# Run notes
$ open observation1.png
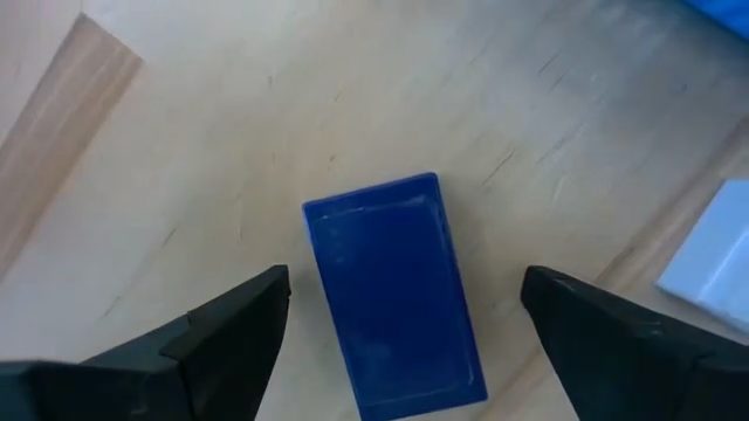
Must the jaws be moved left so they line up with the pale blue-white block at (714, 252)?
No.
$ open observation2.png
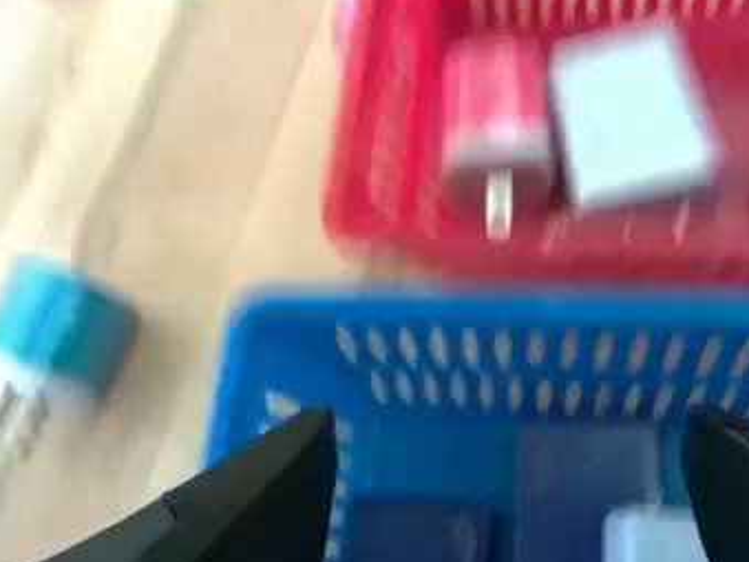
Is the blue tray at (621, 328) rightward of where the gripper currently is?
Yes.
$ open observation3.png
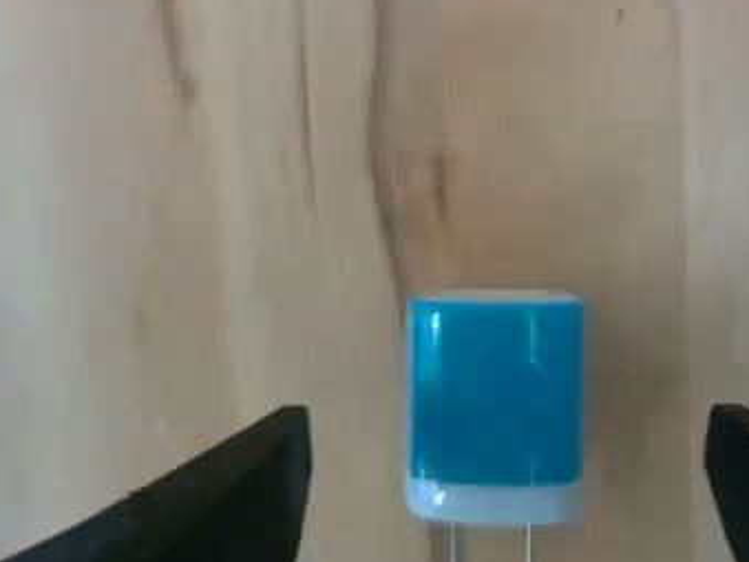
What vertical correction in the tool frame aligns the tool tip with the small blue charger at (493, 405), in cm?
up by 0.6
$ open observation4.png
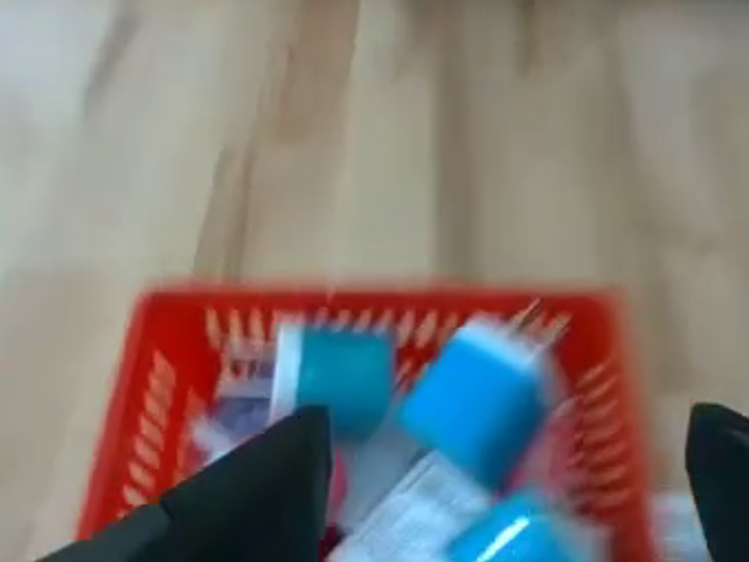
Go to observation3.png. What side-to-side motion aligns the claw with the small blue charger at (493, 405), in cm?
left by 0.3
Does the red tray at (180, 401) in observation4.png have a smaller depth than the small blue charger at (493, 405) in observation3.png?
No.
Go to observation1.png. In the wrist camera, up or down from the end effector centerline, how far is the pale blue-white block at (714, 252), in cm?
up by 1.5
